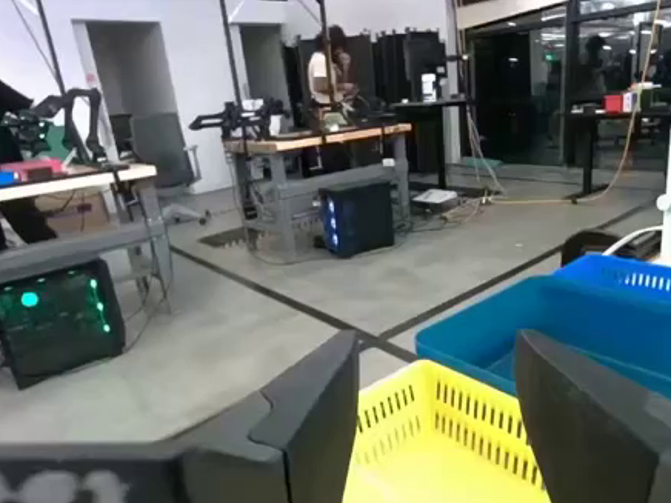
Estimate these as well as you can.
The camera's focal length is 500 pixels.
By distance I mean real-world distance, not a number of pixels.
Any idea how far point (x=402, y=259) is from point (x=579, y=443)?
=> 322 centimeters
Any idea how far point (x=505, y=128) is from point (x=74, y=425)?
=> 479 centimeters
Any idea how far point (x=205, y=348) is from point (x=588, y=393)?
=> 251 centimeters
For point (x=402, y=259) and point (x=74, y=425), how much farther from the camera is the first?
=> 125 centimeters
More than 1200 centimeters between the camera and point (x=505, y=128)? (Y/N)
=> N
